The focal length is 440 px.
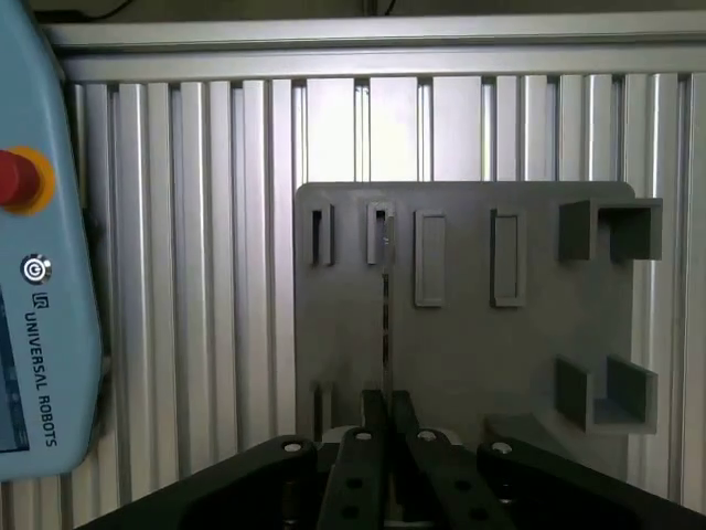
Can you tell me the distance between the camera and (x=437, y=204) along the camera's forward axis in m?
0.26

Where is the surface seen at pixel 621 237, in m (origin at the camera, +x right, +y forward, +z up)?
(0.158, 0.252, 0.019)

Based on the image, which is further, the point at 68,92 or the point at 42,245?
the point at 68,92

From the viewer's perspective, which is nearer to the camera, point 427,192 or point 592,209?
point 592,209

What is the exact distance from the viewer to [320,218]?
0.26m

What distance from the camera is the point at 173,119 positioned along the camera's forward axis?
11.05 inches

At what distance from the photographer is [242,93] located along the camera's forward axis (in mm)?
278

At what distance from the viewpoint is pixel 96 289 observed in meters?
0.28

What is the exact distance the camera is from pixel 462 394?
0.879 ft

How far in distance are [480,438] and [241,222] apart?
0.665ft

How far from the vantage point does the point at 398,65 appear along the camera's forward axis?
271mm

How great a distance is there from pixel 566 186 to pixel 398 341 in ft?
0.46

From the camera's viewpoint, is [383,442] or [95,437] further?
[95,437]

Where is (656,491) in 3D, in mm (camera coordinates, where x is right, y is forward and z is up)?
(195, 275, -142)

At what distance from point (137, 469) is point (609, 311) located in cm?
31.8

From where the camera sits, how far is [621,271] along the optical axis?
0.26 metres

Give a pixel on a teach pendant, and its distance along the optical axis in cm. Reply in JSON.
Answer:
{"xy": [33, 276], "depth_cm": 24.2}

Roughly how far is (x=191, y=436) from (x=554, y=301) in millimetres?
245

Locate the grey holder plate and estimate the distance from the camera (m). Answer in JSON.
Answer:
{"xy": [475, 354], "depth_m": 0.267}
